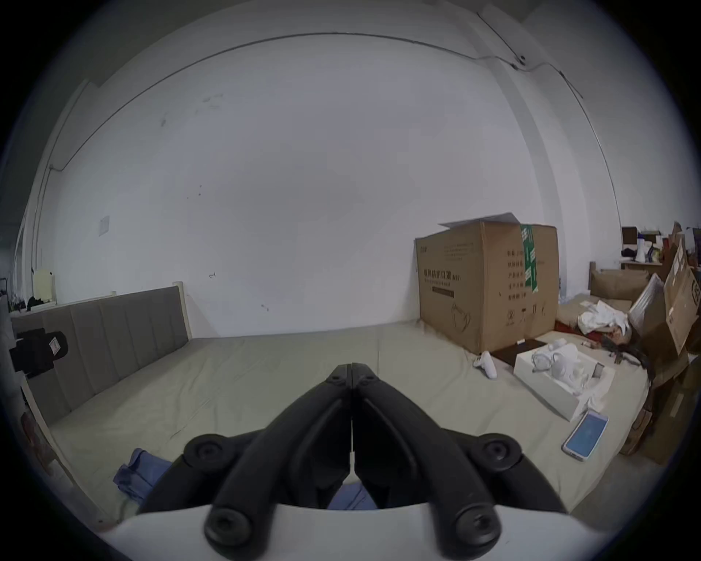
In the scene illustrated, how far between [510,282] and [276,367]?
0.946 metres

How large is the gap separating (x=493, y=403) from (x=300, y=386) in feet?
1.830

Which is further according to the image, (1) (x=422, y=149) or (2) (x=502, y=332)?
(1) (x=422, y=149)

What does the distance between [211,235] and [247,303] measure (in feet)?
1.613

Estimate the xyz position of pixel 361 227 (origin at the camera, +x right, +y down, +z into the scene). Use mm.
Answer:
(64, -307, 1172)

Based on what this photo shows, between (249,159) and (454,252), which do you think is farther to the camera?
(249,159)

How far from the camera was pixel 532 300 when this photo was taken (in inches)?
25.21

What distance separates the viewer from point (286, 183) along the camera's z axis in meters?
1.108

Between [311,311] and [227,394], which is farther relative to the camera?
[311,311]

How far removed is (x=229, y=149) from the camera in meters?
1.048

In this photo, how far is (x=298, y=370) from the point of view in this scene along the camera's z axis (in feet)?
2.270

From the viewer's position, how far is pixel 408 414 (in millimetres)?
62

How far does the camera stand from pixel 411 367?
64.7 cm

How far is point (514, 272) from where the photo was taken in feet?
2.047

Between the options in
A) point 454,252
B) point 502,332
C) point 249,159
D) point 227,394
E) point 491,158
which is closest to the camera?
point 227,394

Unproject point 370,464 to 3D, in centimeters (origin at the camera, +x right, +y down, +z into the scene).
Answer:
(0.9, 8.9, 7.5)

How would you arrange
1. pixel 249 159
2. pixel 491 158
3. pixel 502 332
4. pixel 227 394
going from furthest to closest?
1. pixel 491 158
2. pixel 249 159
3. pixel 502 332
4. pixel 227 394

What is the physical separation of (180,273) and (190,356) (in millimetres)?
609

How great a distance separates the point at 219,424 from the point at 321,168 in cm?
128.4

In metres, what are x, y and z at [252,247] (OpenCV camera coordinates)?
(-0.575, -0.196, 1.117)

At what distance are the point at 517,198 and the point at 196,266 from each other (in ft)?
7.870

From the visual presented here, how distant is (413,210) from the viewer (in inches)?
46.90

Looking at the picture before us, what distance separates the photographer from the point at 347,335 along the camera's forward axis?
1046 mm
